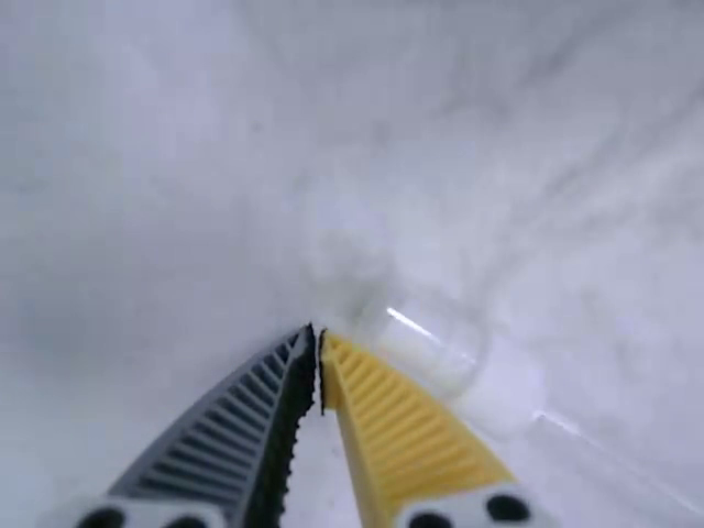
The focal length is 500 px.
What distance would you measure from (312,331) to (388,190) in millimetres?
42

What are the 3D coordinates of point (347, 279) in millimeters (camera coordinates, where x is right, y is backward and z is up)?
(-1, -130, -4)

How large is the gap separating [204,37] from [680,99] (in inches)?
4.43

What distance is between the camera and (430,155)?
0.398ft

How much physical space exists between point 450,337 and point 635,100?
7.2 cm

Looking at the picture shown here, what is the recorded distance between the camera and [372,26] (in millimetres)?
113

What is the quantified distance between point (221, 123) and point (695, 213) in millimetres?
120

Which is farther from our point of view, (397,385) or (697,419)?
(697,419)

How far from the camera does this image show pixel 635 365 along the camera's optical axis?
0.136m

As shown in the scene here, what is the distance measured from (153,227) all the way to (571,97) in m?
0.106

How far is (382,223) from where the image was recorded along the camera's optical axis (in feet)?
0.413

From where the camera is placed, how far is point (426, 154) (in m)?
0.121

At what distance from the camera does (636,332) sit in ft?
0.438

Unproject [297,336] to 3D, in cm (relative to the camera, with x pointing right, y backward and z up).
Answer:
(-1.4, -12.6, -1.8)

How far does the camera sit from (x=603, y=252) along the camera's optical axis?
0.420 feet

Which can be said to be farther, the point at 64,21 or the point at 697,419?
the point at 697,419

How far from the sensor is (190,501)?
0.076 metres

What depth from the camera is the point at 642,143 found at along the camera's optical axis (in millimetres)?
121

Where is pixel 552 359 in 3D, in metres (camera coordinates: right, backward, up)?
(0.054, -0.135, -0.025)
